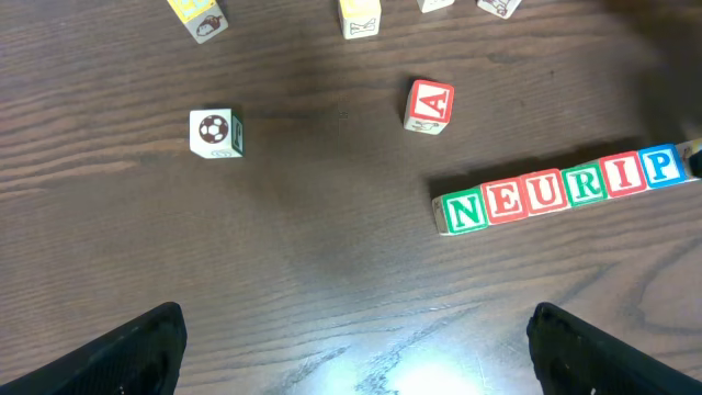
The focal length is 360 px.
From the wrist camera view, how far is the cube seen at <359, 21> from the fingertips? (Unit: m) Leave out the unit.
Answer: 0.246
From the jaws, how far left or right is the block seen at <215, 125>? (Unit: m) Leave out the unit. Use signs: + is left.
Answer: 0.098
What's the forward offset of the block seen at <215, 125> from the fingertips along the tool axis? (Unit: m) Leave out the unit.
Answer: 0.180
